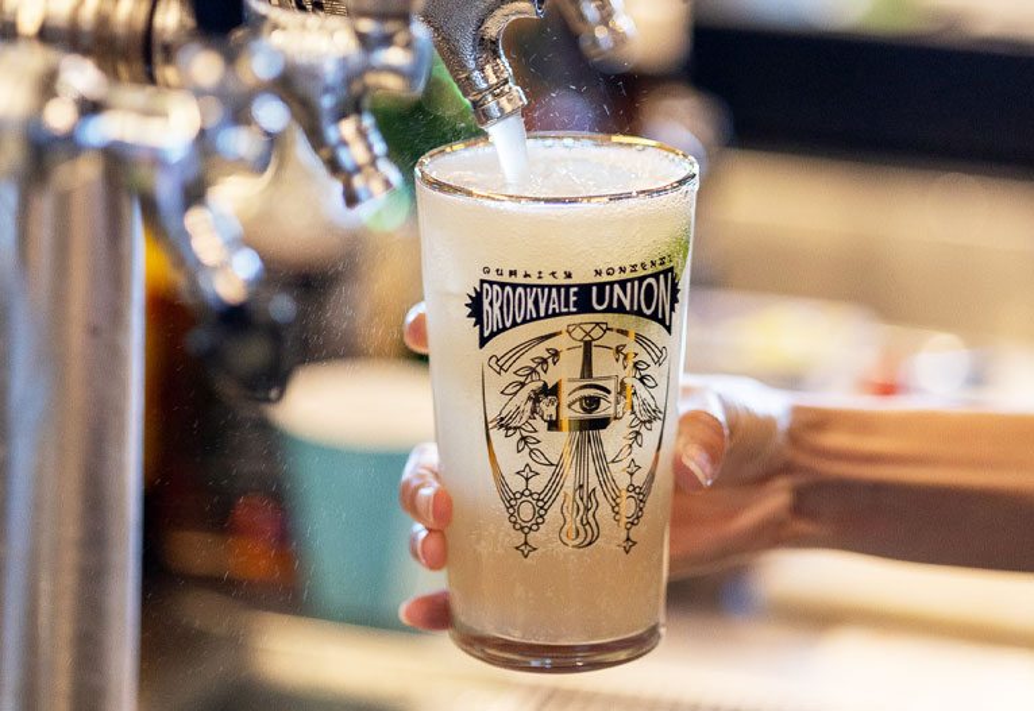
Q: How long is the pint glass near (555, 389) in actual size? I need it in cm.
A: 16.1cm.
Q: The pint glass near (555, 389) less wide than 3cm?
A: No.
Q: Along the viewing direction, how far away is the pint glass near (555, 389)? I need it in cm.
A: 61.0cm.
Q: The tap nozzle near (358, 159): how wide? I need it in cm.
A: 1.9cm.
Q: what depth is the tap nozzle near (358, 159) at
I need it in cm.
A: 62.9cm.
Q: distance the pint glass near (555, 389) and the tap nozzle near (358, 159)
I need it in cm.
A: 9.3cm.
